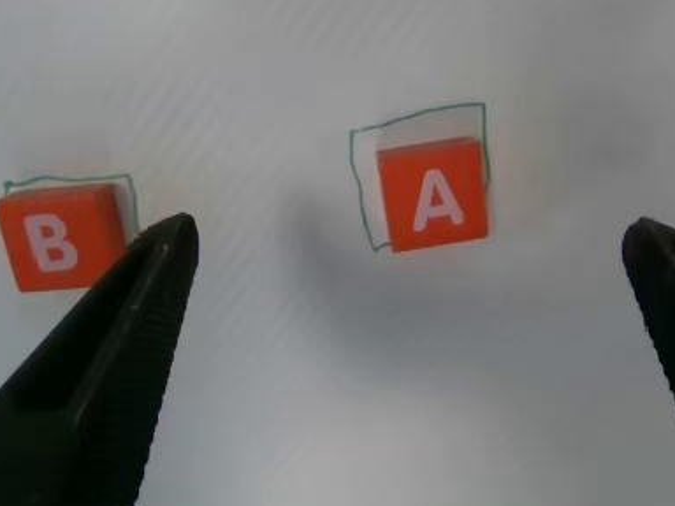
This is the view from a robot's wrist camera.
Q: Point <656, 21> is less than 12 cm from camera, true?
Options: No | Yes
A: No
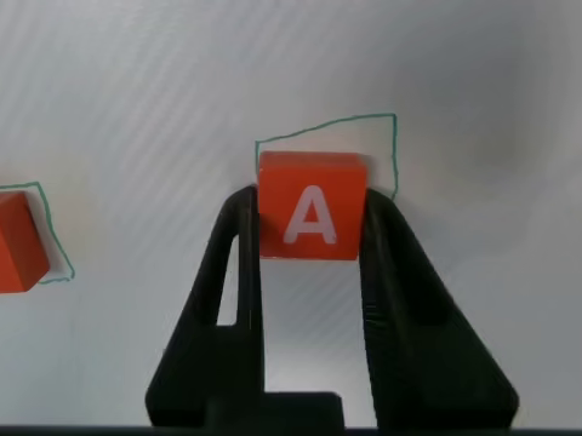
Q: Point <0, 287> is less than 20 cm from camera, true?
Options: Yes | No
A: Yes
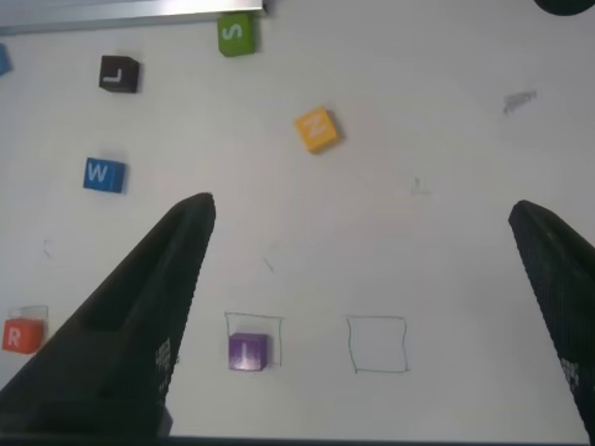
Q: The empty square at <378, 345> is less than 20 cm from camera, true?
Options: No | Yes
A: No
